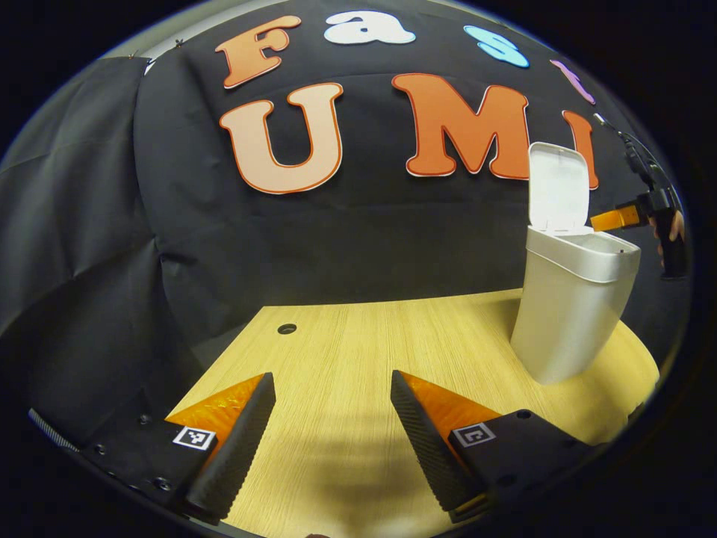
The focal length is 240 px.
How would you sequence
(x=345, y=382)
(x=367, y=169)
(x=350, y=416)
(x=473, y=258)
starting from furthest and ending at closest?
(x=473, y=258) → (x=367, y=169) → (x=345, y=382) → (x=350, y=416)

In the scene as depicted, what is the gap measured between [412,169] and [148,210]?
0.628 meters

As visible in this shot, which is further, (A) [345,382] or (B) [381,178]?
(B) [381,178]

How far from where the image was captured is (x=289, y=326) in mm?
603

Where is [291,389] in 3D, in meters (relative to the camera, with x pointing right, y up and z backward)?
(-0.119, -0.256, -0.381)

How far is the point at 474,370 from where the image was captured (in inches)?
14.91

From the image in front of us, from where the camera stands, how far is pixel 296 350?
1.642ft

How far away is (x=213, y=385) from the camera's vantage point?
14.66 inches

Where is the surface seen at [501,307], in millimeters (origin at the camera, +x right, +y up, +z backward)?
(400, -117, -572)

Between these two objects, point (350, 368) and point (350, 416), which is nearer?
point (350, 416)

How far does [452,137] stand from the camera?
1.416 feet

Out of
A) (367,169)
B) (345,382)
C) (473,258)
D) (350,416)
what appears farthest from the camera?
(473,258)

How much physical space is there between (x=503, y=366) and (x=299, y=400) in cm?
39.5

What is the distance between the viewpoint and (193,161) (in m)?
0.431

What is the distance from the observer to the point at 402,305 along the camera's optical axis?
25.78 inches

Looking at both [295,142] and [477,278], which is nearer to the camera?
[295,142]

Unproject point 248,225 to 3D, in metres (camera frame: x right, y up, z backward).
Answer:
(-0.280, 0.130, -0.557)

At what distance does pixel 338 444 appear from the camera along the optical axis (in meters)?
0.260

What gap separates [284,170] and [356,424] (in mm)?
584

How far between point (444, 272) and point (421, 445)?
0.561m

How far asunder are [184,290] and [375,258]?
52.4 centimetres

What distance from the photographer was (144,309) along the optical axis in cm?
40.0

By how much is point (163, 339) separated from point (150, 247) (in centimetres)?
28.2
